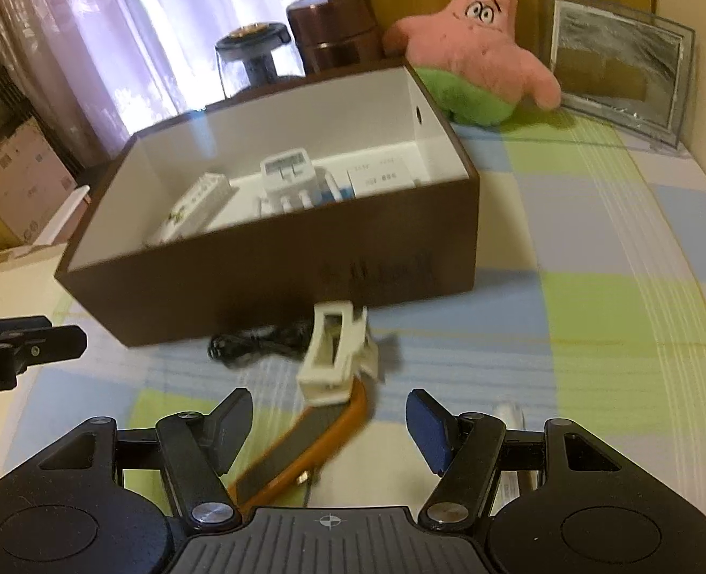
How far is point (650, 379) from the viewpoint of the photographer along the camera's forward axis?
0.24 m

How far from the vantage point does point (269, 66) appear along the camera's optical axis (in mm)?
481

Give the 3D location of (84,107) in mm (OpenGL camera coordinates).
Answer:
(-1282, 891, -1484)

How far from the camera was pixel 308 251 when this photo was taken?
27.7cm

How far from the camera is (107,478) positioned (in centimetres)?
5.7

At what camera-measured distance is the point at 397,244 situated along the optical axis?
28.0 cm

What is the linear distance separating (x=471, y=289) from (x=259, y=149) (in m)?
0.31

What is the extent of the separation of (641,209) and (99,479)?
48.0 cm

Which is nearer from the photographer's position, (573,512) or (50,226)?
(573,512)

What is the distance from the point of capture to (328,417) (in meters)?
0.27

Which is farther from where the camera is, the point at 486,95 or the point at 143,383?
the point at 486,95

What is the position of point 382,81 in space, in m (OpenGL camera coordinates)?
(0.036, 0.235, -0.416)

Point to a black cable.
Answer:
(258, 346)

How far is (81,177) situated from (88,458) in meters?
2.25

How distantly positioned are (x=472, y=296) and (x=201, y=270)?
0.714 feet

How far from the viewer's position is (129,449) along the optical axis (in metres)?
0.08

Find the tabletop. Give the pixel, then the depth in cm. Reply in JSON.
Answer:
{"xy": [599, 359], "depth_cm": 26.6}

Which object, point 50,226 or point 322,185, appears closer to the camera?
point 322,185

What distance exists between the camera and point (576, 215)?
14.22 inches
